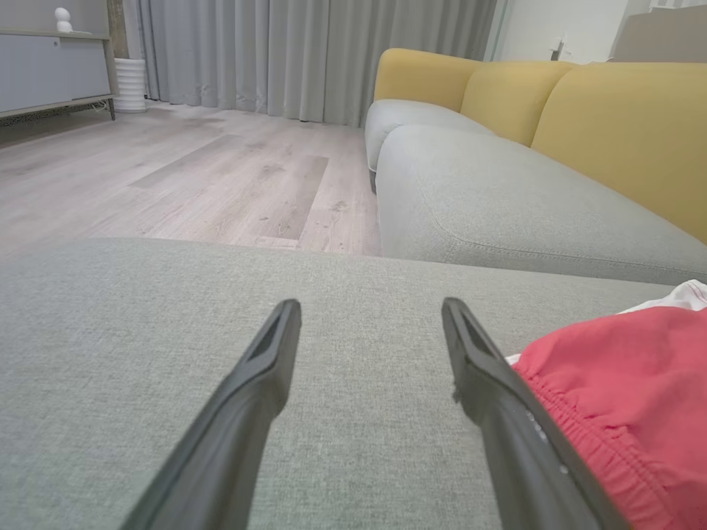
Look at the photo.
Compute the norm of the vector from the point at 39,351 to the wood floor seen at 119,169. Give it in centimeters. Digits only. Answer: 171.6
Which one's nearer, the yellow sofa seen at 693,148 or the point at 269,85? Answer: yellow sofa seen at 693,148
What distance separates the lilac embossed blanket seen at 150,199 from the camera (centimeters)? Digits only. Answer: No lilac embossed blanket in view.
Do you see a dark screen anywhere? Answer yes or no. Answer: No.
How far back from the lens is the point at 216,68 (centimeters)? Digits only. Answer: 331.7
